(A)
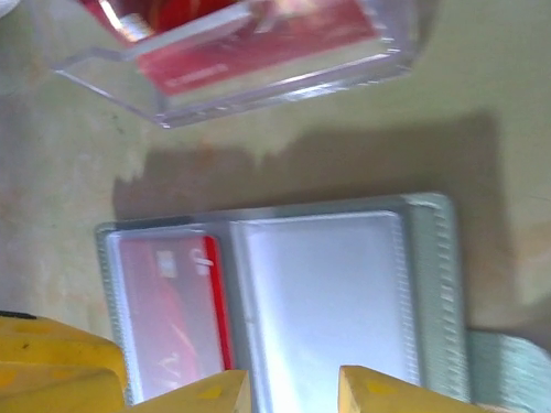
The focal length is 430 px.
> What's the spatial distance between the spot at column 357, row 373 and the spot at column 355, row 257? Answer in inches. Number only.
2.0
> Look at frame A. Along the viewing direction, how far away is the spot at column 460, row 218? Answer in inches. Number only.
4.7
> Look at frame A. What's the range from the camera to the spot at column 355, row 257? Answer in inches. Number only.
5.2
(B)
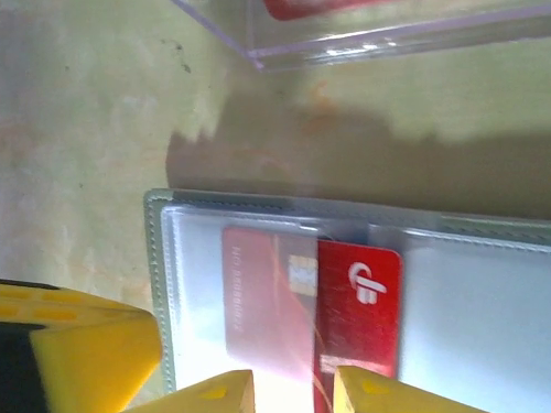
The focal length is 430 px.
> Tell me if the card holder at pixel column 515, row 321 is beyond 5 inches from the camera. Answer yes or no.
no
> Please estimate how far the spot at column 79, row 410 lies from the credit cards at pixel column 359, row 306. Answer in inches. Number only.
2.8
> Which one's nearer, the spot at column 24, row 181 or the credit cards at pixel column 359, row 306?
credit cards at pixel column 359, row 306
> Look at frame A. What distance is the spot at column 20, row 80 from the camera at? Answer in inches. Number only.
9.2
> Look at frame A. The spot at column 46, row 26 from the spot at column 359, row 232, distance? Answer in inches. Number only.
7.4
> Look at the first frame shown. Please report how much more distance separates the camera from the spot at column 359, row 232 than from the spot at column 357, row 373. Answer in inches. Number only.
1.8
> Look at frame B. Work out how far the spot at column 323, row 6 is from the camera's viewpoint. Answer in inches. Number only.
4.2
